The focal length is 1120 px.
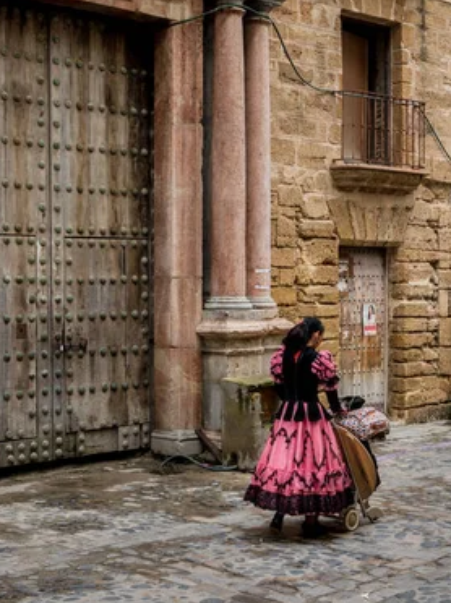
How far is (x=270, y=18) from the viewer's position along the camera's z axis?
10.3 meters

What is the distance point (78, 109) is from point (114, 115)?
40 cm

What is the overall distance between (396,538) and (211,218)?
374 centimetres

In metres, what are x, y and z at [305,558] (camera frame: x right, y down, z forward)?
(0.45, 1.44, 6.38)

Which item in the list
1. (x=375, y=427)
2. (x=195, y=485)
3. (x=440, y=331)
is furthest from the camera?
(x=440, y=331)

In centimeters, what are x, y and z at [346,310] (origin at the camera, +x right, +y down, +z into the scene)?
(131, 9, 1221)

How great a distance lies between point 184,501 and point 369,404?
4.86 m

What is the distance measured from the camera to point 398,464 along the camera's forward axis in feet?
32.5

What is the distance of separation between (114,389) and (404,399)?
4.32 metres

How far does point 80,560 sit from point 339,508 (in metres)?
1.65

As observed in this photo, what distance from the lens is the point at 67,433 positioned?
30.2ft

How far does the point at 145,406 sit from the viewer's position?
9.82 m

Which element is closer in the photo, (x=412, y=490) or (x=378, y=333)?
(x=412, y=490)

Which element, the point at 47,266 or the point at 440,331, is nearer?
the point at 47,266

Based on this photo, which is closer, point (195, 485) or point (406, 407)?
point (195, 485)

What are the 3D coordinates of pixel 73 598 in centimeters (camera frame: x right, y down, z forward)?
(-73, 142, 541)

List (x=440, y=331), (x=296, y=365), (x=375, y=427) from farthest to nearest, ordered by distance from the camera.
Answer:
(x=440, y=331) → (x=375, y=427) → (x=296, y=365)

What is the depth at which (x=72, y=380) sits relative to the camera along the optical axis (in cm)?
926

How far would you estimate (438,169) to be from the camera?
13026mm

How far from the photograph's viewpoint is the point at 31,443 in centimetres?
892

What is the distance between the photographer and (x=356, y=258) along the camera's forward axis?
12.3 metres

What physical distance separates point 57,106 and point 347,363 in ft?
15.7

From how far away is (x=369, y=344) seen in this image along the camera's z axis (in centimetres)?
1255
